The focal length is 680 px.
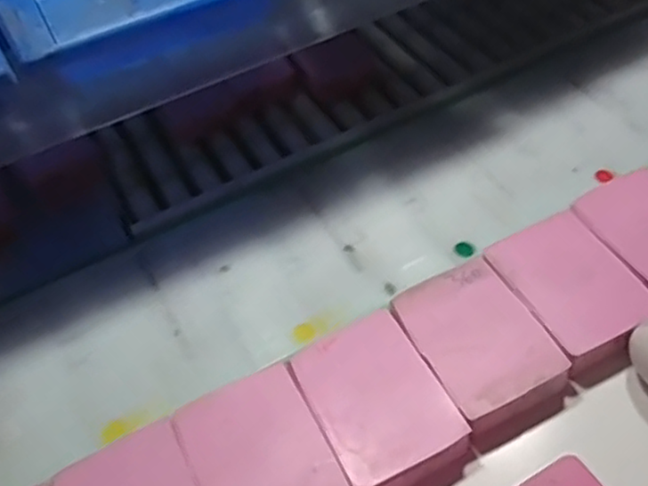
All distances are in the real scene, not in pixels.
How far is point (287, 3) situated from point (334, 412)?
0.649 feet

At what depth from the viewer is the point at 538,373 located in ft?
0.939

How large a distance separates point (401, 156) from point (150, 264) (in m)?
0.157

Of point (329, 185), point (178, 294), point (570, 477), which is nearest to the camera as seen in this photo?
point (570, 477)

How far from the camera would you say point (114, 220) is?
1.341 ft

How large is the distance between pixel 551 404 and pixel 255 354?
140mm

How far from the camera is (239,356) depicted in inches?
12.92

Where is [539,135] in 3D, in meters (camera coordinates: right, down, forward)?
(0.129, -0.064, 0.398)

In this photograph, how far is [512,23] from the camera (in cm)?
48.9

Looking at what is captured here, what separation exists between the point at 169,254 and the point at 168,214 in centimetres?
4.2

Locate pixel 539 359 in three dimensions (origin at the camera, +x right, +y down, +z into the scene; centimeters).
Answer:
(9.4, 5.1, 29.0)

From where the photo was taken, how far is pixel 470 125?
416mm

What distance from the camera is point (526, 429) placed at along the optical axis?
11.50 inches

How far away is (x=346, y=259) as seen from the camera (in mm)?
359

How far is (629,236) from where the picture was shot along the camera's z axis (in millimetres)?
326

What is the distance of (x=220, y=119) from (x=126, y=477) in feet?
0.821

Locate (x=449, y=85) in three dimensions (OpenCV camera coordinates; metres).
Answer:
(0.085, -0.107, 0.456)

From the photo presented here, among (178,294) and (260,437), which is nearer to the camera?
(260,437)

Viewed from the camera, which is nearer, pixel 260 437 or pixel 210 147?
pixel 260 437

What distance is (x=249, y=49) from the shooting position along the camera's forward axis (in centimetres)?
32.5

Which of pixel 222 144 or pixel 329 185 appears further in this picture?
pixel 222 144

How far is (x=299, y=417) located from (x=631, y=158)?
24.3 cm

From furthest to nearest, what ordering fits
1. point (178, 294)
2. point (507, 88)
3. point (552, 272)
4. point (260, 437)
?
point (507, 88)
point (178, 294)
point (552, 272)
point (260, 437)
